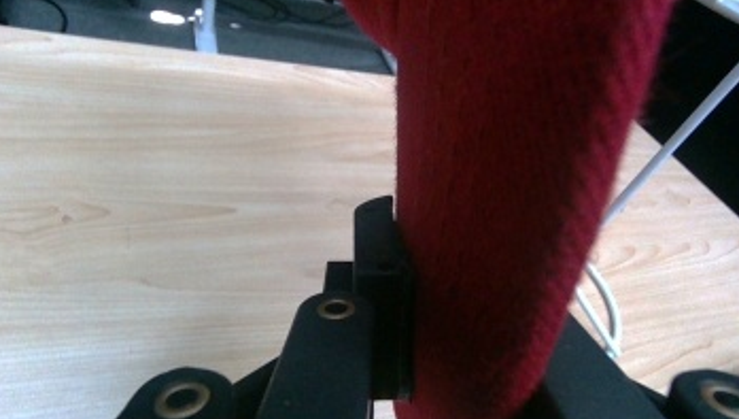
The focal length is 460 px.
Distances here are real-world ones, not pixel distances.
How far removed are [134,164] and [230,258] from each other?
9.3cm

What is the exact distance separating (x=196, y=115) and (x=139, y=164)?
0.07 m

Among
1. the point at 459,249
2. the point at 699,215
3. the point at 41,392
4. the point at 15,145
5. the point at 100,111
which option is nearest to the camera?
the point at 459,249

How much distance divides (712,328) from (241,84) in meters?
0.44

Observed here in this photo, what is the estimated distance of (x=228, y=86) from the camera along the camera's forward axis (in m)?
0.39

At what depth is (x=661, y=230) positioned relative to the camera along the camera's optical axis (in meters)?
0.46

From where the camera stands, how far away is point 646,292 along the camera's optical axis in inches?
14.92

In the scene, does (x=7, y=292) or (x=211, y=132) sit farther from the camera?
(x=211, y=132)

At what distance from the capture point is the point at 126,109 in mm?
326

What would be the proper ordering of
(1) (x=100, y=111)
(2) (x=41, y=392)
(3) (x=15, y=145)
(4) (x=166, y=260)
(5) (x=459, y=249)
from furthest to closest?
(1) (x=100, y=111) > (3) (x=15, y=145) > (4) (x=166, y=260) > (2) (x=41, y=392) > (5) (x=459, y=249)

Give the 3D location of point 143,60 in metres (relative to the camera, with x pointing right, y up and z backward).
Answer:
(-0.184, 0.121, -0.374)

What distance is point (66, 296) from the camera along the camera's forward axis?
0.22 metres

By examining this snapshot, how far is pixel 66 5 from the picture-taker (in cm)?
142.5

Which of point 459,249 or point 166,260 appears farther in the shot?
point 166,260

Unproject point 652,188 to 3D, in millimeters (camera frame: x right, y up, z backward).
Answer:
(318, 24, -520)

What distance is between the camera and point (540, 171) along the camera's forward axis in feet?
0.17

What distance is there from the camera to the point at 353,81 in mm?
463

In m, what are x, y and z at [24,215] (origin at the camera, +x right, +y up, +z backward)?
(-0.184, -0.003, -0.242)

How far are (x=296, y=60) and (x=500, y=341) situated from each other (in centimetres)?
170.9

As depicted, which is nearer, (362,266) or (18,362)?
(362,266)

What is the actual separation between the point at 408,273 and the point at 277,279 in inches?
7.82

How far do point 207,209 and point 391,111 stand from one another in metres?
0.22

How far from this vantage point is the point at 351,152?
37.8cm
